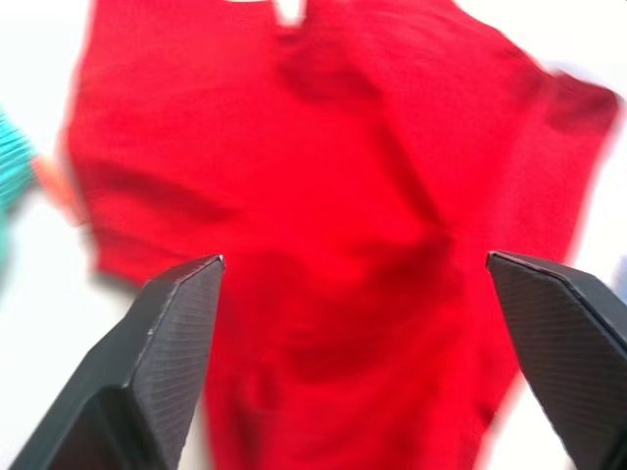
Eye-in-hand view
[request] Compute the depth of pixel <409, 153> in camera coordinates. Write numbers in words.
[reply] Two hundred fourteen millimetres
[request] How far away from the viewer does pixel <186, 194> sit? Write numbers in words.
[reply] One hundred seventy-four millimetres
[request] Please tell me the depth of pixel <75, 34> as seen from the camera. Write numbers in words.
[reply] Two hundred fourteen millimetres
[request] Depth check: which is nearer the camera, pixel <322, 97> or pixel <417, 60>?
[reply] Pixel <322, 97>
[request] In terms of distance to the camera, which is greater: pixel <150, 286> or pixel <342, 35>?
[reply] Pixel <342, 35>
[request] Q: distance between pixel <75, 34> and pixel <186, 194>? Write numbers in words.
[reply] One hundred twenty-seven millimetres
